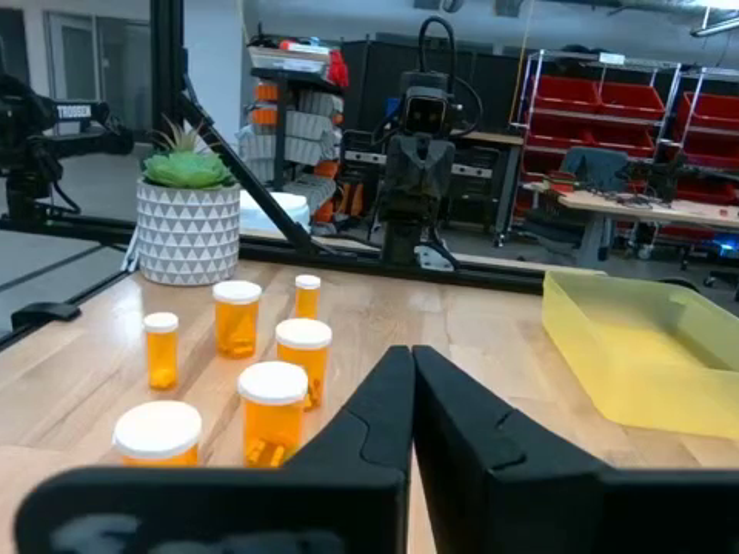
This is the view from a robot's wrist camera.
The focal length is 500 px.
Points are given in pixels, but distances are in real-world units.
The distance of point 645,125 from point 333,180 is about 2.61 metres.
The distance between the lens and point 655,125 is 3.96 metres.
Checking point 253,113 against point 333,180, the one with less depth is point 253,113.
